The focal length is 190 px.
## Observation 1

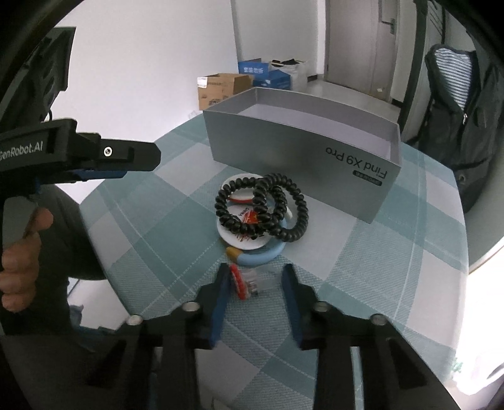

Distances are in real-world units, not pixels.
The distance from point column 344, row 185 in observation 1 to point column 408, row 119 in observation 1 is 96.6 centimeters.
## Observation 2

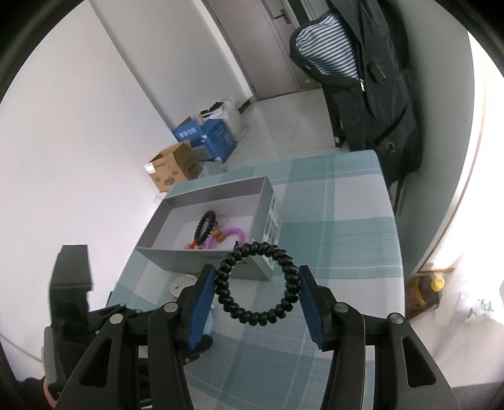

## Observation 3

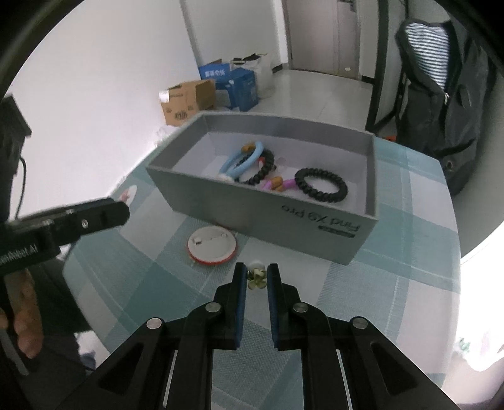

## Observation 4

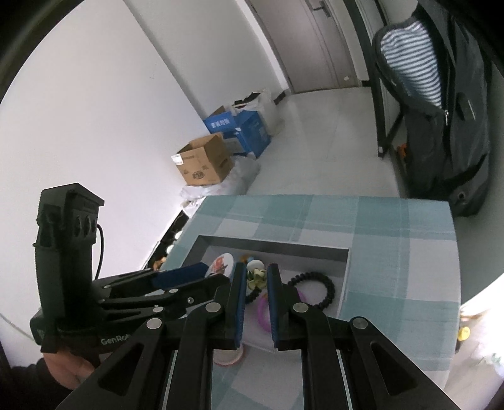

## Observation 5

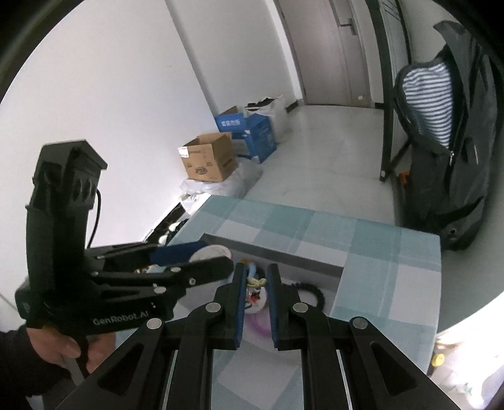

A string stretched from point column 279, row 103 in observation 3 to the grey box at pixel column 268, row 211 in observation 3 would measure 137.7 centimeters.
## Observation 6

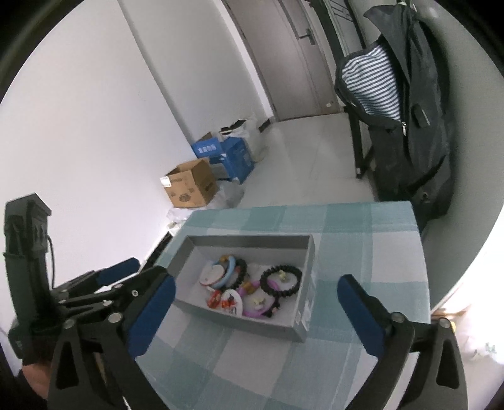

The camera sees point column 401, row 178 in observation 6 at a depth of 28.7 centimeters.
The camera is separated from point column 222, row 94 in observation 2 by 171.4 centimeters.
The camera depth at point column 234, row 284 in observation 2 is 21.0 centimeters.
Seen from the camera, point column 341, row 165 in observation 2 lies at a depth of 26.6 centimeters.
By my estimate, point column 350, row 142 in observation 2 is 35.5 centimeters from the camera.
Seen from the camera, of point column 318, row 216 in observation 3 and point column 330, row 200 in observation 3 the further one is point column 330, row 200 in observation 3.
